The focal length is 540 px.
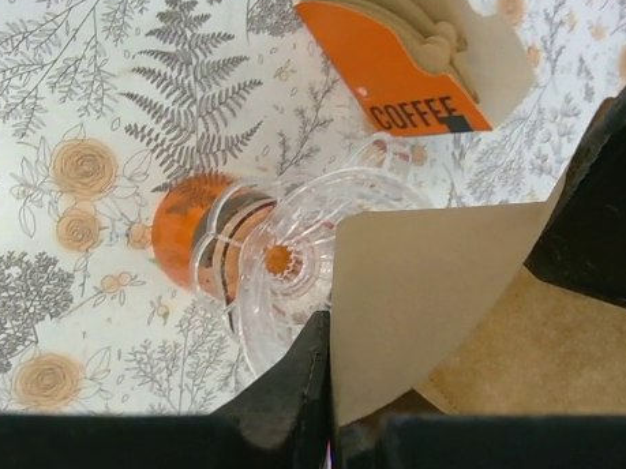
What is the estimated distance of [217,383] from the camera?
0.425m

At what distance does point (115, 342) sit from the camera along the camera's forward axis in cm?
38.3

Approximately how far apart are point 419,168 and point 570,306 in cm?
36.4

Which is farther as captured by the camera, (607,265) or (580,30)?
(580,30)

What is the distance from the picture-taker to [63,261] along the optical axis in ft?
1.183

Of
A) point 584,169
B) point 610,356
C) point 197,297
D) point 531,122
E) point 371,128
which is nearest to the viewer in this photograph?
point 584,169

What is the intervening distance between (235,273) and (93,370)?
176mm

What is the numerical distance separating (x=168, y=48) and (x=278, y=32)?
0.085 metres

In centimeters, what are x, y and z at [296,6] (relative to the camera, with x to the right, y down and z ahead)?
(-1.2, -17.1, 40.7)

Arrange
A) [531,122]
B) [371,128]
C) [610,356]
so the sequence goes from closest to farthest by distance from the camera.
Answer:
[610,356] < [371,128] < [531,122]

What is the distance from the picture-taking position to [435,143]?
0.493 meters

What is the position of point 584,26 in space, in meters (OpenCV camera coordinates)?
(0.291, -0.223, 0.565)

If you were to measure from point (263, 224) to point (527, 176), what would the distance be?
381mm

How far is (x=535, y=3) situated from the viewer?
52.7 centimetres

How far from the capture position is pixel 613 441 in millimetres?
31

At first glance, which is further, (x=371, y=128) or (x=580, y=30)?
(x=580, y=30)

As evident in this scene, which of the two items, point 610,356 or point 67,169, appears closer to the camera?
point 610,356

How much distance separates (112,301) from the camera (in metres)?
0.379

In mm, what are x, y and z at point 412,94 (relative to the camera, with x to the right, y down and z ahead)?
(72, -100, 385)

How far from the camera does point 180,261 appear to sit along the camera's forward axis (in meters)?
0.377

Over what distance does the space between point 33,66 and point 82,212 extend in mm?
94

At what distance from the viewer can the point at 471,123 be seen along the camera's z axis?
1.195 feet

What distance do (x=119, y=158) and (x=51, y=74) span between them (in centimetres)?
6.4
